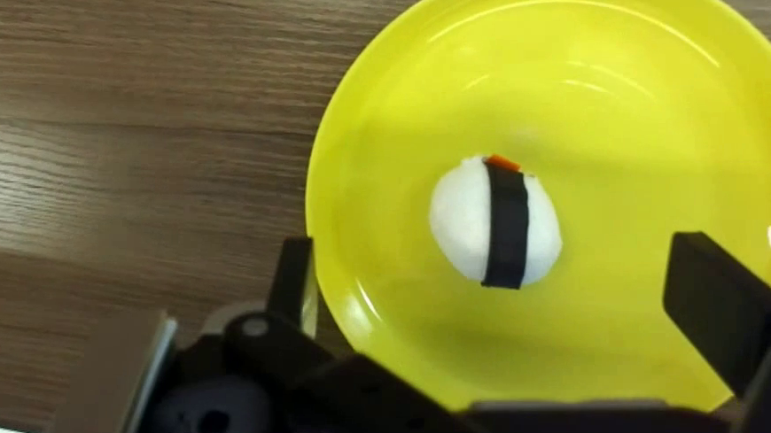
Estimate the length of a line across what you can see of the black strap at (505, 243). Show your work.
True size ≈ 4.4 cm
Endpoints: (504, 287), (507, 168)
Size in the image = sqrt((507 - 504)^2 + (287 - 168)^2) = 119 px
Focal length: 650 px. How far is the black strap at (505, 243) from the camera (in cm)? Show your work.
Distance from the camera = focal length * true size / size in the image = 650 * 4.4 / 119 = 24.0 cm
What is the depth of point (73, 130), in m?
0.288
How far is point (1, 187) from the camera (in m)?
0.300
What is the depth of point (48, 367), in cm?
31.4
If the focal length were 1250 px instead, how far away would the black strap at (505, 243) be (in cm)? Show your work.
Distance from the camera = focal length * true size / size in the image = 1250 * 4.4 / 119 = 46.2 cm
